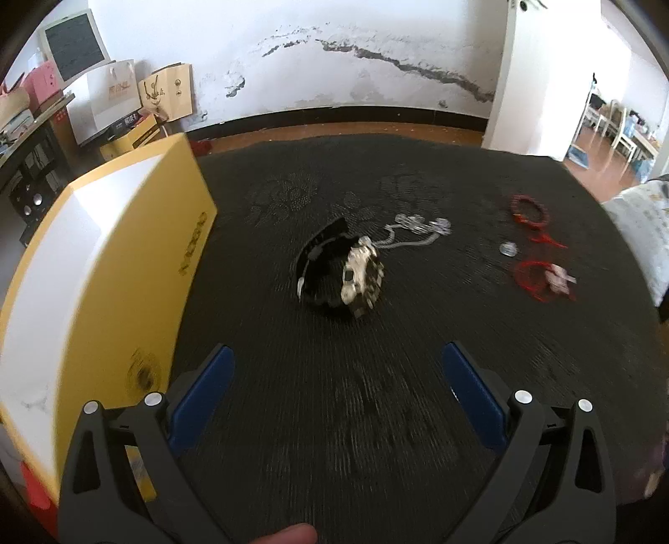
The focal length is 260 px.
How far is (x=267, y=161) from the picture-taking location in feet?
1.090

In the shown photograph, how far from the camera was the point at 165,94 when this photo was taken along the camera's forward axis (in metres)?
0.938

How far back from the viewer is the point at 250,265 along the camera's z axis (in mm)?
229

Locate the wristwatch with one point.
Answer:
[343,274]

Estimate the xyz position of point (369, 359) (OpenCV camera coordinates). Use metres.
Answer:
(0.025, 0.064, 0.177)

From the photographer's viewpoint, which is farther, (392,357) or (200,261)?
(200,261)

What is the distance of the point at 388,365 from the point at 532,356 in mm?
132

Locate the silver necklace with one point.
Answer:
[418, 230]

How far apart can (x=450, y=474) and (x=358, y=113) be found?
1610mm

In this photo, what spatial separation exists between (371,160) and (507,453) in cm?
33.9

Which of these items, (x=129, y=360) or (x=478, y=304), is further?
(x=478, y=304)

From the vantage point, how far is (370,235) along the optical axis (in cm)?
24.2

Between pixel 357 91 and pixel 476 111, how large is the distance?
78.8cm

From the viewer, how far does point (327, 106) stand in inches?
50.60

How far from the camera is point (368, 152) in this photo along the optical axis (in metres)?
0.330

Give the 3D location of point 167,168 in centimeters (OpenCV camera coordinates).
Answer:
(-14.0, -8.6, 16.9)

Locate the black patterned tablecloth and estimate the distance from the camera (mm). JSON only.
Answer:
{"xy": [335, 419], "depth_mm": 154}

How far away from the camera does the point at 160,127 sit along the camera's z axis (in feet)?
3.233

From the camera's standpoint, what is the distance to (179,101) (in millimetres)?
1015

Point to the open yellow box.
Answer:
[96, 268]

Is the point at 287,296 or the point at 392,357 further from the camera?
the point at 287,296
